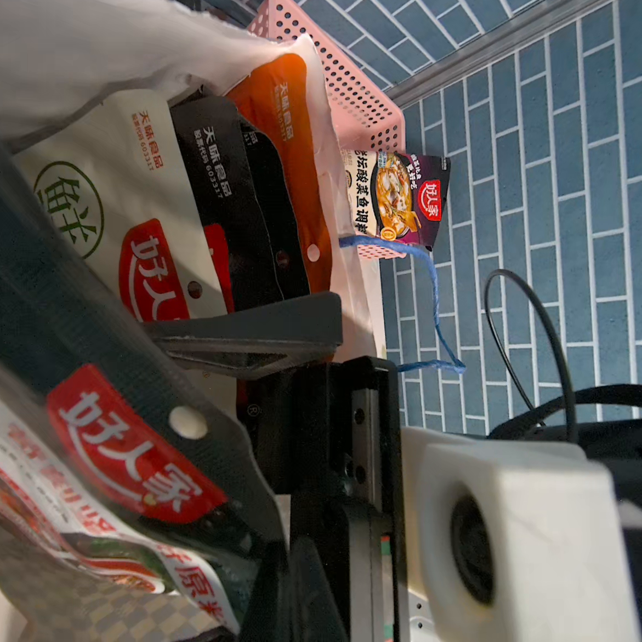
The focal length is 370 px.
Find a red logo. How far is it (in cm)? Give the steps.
Position in the image: (149, 284)
Endpoints: (119, 285), (174, 267)
Size in pixels = √((174 − 119)² + (285 − 267)²) = 58 px
True size ≈ 2.6 cm
Depth = focal length × true size ÷ size in pixels = 370 × 2.6 ÷ 58 = 16.6 cm
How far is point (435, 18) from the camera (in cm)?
57.0
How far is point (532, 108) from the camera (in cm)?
60.4
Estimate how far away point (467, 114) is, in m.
0.667
